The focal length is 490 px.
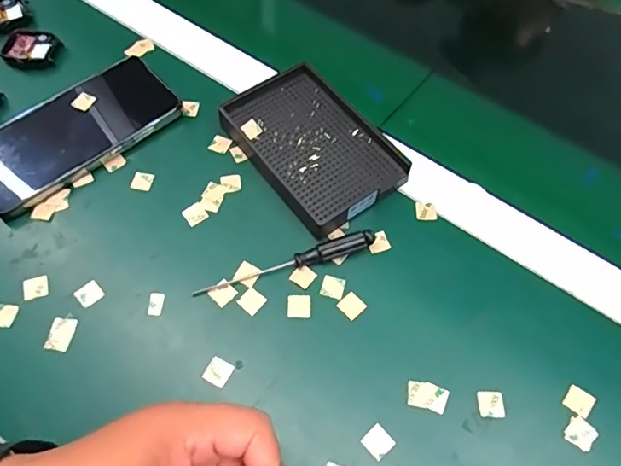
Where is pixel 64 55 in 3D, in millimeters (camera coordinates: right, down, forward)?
(-223, -161, 440)

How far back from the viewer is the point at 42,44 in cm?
44.0

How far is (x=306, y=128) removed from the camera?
393 mm

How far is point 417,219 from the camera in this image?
372 mm

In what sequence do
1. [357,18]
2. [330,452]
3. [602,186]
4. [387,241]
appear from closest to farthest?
[330,452] < [387,241] < [602,186] < [357,18]

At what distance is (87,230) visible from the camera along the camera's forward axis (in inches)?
14.23

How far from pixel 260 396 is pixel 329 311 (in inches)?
2.84

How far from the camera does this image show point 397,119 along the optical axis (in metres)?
0.424

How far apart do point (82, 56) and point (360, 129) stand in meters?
0.257

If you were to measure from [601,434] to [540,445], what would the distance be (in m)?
0.040

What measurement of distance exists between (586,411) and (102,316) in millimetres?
321

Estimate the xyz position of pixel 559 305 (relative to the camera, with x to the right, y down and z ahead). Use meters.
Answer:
(0.173, 0.050, 0.339)

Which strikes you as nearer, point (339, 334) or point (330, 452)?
point (330, 452)

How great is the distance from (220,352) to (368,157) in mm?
183

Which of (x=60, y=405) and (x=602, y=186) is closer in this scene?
(x=60, y=405)

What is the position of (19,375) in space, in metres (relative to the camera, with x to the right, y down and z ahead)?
(-0.186, 0.091, 0.310)

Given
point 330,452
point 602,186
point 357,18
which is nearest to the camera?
point 330,452

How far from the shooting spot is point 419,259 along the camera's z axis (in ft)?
1.175

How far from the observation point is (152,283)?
0.342 m

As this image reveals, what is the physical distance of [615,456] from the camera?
0.968ft

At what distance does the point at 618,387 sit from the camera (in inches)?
12.30

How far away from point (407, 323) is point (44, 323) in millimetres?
245

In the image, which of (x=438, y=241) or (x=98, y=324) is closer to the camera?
(x=98, y=324)
